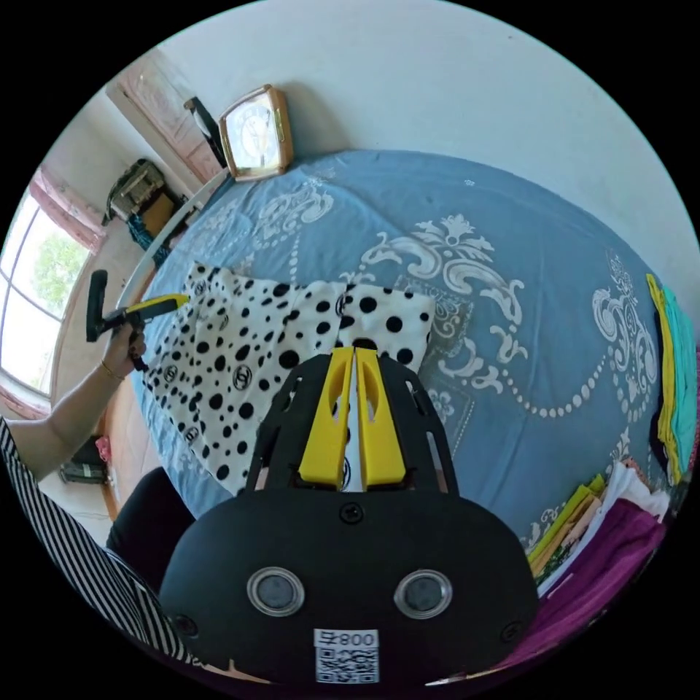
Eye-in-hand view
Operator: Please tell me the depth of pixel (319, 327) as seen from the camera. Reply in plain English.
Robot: Close to 28.2 cm.
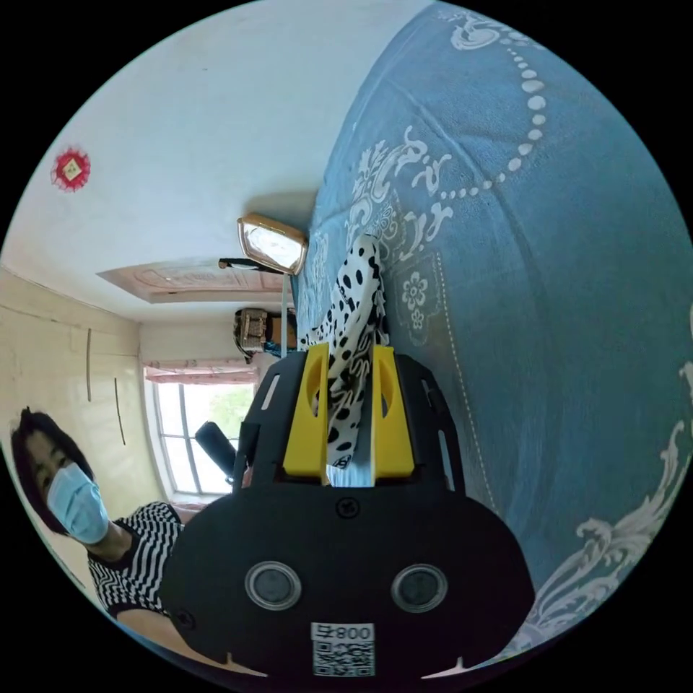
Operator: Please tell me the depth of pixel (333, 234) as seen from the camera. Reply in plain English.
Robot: Close to 47.5 cm.
